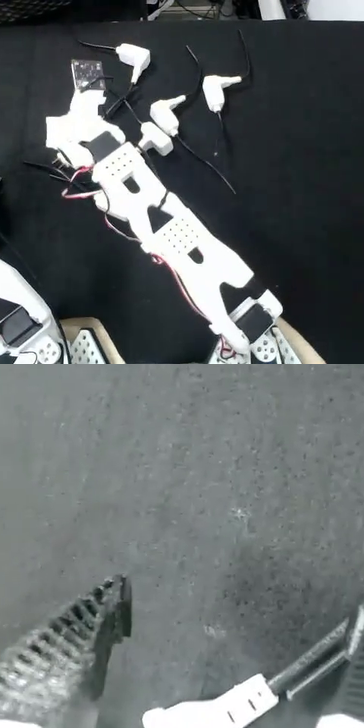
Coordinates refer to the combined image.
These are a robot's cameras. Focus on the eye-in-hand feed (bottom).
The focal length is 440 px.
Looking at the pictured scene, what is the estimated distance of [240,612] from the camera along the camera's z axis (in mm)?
146

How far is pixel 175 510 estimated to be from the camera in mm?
164

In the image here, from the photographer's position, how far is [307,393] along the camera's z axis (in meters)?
0.152

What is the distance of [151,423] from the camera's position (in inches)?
6.99

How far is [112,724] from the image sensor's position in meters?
0.156

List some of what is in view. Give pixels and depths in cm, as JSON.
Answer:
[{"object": "black cloth", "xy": [146, 428], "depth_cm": 17.8}]

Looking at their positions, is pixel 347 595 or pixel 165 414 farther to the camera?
pixel 165 414

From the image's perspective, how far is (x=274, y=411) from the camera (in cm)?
15.5

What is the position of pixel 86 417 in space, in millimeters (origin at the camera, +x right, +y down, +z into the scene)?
(-43, -57, 194)

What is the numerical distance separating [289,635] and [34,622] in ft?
0.339

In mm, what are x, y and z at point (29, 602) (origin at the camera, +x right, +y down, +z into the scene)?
(-64, 24, 185)

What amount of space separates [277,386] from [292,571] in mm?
66

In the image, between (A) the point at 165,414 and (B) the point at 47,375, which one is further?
(B) the point at 47,375

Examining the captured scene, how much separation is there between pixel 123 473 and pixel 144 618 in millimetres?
60

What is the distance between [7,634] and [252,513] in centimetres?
11.5

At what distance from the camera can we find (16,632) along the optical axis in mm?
184

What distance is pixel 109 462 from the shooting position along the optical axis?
0.183 metres
